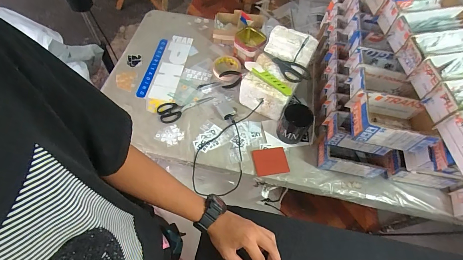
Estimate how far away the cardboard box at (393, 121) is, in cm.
58.6
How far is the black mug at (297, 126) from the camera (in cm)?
74.8
